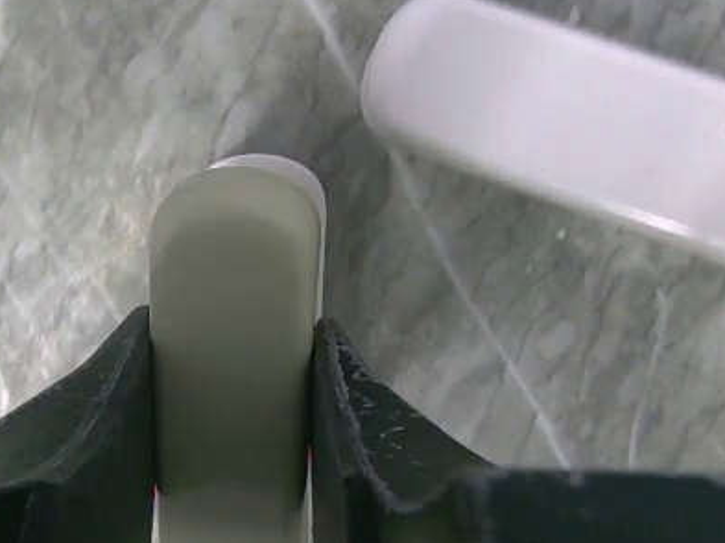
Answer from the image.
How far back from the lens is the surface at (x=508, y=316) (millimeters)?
The depth is 175 millimeters.

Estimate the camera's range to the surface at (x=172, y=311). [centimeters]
11.8 centimeters, roughly.

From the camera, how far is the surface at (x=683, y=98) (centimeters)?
Its depth is about 12.3 centimeters.

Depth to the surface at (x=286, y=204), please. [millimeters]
Close to 116 millimeters.

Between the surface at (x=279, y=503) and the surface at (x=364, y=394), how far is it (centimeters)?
The distance is about 3.9 centimeters.

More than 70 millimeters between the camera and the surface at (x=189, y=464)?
yes

